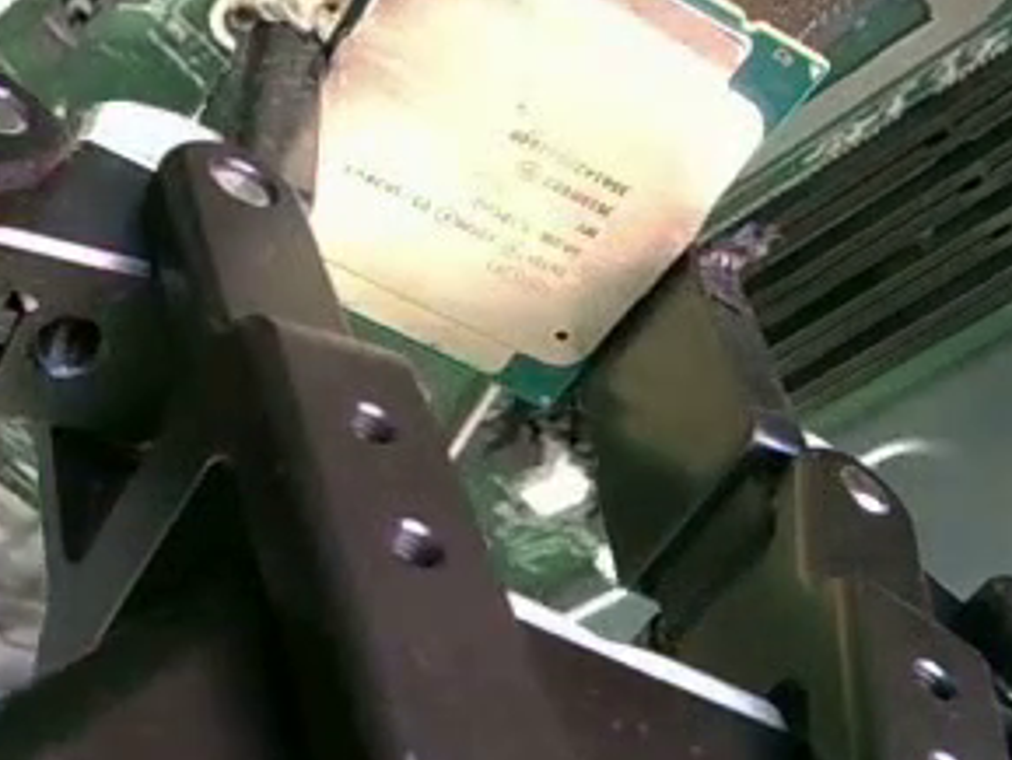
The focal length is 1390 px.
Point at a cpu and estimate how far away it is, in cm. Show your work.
Pixel: (520, 106)
Edge pixels: (331, 40), (690, 238)
Apparent size = sqrt((690 - 331)^2 + (238 - 40)^2) = 410 px
True size: about 4.3 cm
Distance = focal length * true size / apparent size = 1390 * 4.3 / 410 = 14.6 cm
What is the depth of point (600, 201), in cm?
14.4
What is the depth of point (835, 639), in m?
0.095
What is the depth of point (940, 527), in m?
0.210
